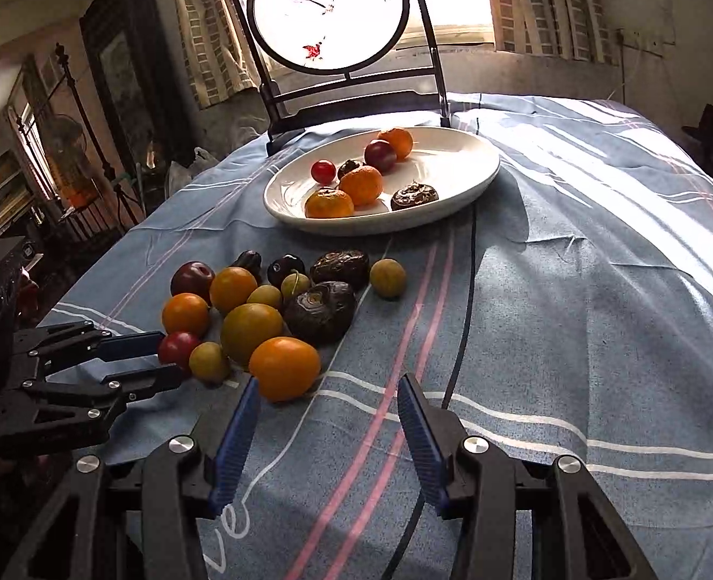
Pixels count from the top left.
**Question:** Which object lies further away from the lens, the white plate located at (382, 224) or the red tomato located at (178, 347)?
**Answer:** white plate

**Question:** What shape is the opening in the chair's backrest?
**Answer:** The opening in the chair's backrest is round.

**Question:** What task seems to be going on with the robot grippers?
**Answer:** The grippers seem to be sorting or moving small fruits and vegetables between the pile and the plate.

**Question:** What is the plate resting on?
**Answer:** A table covered with a cloth

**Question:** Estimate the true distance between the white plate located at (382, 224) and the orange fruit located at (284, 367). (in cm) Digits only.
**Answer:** 13.9

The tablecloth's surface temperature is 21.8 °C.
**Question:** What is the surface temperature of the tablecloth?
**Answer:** The tablecloth's surface temperature is 21.8 °C.

